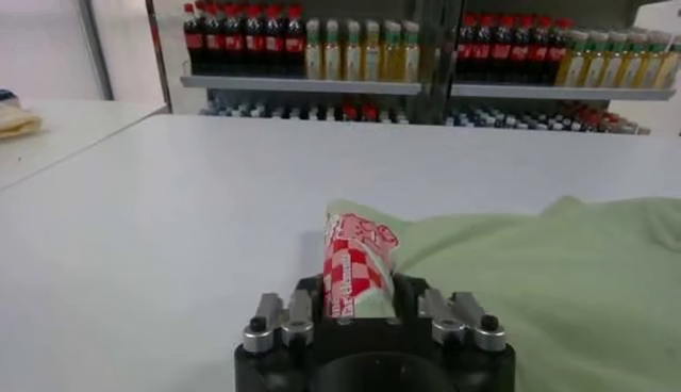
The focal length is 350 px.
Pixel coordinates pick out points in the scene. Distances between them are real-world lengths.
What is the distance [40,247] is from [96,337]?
4.45 inches

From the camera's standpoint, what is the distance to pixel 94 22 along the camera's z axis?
5.270 feet

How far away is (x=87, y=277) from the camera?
0.23m

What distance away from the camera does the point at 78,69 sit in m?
1.62

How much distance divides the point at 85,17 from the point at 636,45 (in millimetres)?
2204

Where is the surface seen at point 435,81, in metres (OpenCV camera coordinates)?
(0.303, -0.387, 1.146)

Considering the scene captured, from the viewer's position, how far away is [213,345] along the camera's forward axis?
0.19m

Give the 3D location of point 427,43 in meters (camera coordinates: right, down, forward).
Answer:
(0.273, -0.510, 1.138)

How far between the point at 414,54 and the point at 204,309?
1.14m

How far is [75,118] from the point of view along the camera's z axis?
0.51 m

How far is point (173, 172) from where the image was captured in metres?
0.37

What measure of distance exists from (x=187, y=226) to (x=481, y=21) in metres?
1.18

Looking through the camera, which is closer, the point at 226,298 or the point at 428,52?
the point at 226,298

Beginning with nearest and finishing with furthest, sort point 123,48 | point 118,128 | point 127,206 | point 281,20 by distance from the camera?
point 127,206 → point 118,128 → point 281,20 → point 123,48

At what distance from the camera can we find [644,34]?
113.6 centimetres

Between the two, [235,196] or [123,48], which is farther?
[123,48]

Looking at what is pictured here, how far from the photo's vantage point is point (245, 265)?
244 mm
